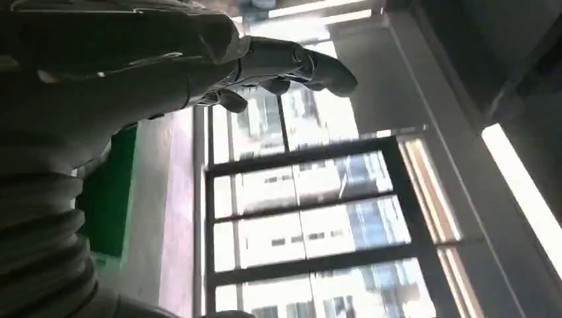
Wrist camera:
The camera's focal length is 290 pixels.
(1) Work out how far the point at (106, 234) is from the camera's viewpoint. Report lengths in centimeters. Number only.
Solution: 45
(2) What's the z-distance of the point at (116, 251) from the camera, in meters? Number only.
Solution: 0.44
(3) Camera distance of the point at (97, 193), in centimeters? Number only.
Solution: 48
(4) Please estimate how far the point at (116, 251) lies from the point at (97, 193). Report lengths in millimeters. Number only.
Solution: 111
